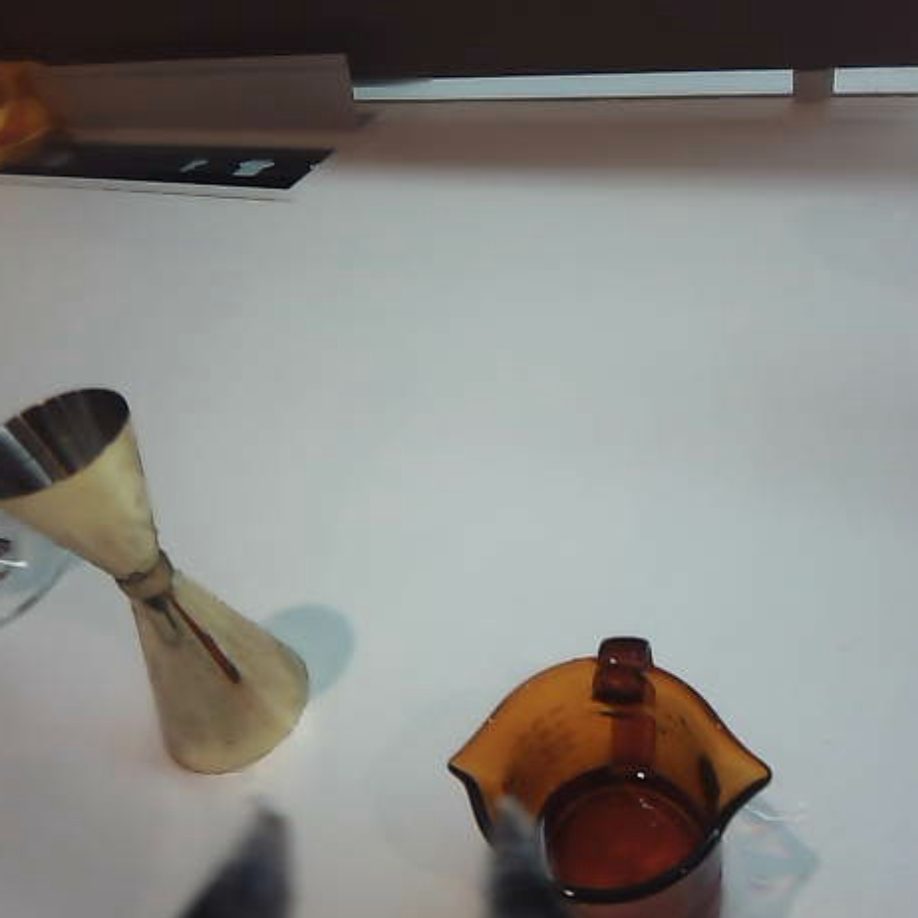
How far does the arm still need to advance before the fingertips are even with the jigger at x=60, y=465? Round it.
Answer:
14 centimeters
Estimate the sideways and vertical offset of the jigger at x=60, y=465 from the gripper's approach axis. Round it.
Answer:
11 centimeters left and 4 centimeters down
